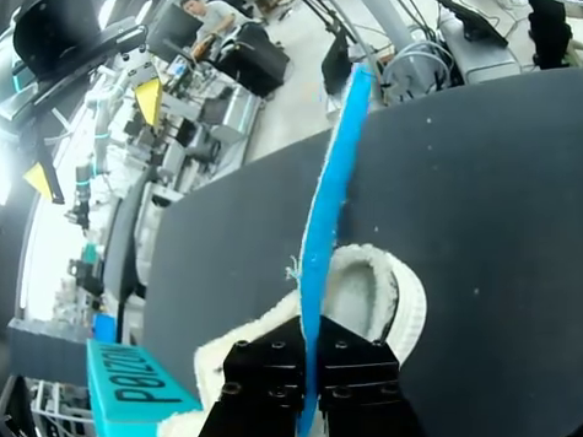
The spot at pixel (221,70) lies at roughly 188 centimeters from the camera.
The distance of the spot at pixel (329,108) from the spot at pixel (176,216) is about 74 centimeters.
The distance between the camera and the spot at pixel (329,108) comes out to 98 centimeters.
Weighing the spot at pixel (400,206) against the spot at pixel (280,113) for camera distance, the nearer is the spot at pixel (400,206).
